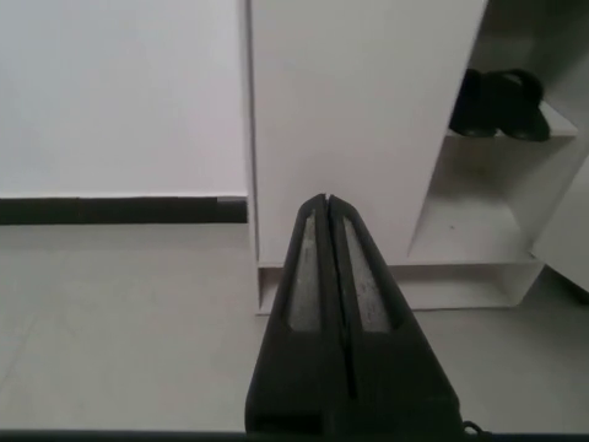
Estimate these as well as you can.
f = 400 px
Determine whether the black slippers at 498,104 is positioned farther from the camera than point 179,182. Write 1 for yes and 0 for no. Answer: 0
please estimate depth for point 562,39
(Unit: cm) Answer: 72.0
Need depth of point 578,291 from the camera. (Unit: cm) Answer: 93.0
